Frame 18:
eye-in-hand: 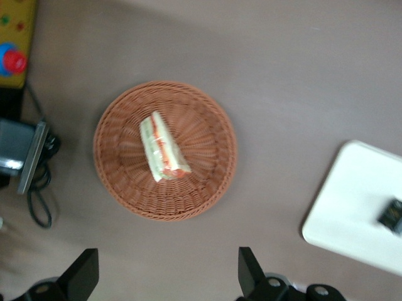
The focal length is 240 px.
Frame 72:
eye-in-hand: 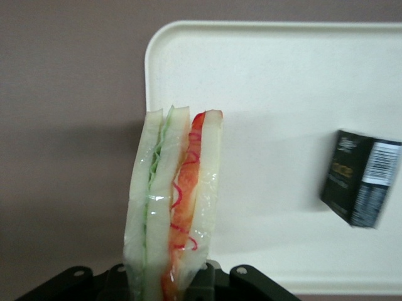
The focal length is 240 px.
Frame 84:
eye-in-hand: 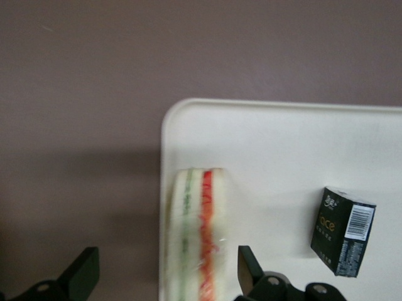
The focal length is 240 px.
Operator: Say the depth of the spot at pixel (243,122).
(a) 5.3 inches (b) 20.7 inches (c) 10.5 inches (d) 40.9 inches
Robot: c
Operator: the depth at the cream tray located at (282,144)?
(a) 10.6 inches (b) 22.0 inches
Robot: a
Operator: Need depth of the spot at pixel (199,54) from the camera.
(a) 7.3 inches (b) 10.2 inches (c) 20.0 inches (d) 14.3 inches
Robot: b
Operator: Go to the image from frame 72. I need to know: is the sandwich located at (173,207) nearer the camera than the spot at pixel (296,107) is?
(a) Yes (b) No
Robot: a
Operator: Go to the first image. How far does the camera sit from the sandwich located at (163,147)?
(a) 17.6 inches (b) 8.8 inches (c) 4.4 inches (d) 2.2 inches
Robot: a
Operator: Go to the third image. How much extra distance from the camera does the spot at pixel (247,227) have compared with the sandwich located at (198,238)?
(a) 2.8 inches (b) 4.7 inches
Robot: a
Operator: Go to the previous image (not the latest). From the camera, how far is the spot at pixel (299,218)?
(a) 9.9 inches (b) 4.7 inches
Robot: a
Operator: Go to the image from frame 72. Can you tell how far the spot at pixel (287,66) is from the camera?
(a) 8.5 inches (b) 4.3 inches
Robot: a
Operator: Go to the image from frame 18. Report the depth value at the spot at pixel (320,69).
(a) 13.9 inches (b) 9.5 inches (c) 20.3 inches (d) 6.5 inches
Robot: c
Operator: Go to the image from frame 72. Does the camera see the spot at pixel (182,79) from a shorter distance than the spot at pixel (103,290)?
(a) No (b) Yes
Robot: a
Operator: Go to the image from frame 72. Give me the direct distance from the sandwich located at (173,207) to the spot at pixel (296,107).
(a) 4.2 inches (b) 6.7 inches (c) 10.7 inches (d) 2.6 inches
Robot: b
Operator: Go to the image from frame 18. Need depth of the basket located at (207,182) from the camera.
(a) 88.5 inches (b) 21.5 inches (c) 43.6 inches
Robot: b
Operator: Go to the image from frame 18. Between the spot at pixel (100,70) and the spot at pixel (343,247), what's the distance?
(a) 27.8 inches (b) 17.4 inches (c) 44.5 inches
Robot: a
